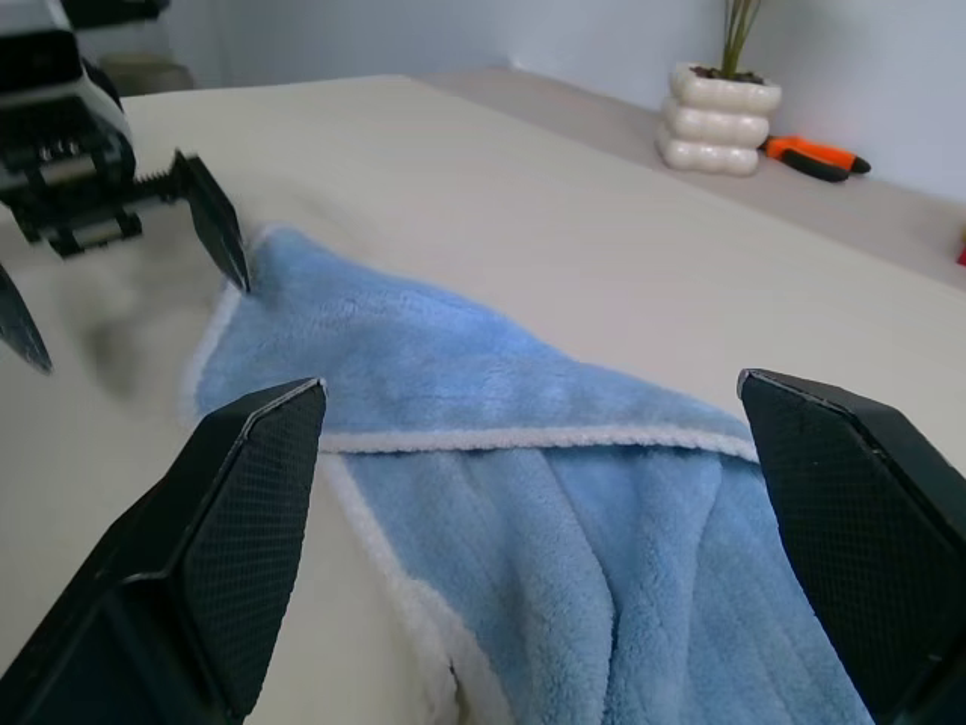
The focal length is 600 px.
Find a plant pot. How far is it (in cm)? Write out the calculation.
Position in the image: (713, 129)
Endpoints: (661, 110), (766, 136)
Apparent size = √((766 - 661)² + (136 - 110)²) = 108 px
Real size ≈ 9.8 cm
Depth = focal length × real size / apparent size = 600 × 9.8 / 108 = 54.4 cm
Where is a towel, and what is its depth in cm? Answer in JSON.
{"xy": [562, 517], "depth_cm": 18.9}
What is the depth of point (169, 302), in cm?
30.4
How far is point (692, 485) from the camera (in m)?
0.197
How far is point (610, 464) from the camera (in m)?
0.213
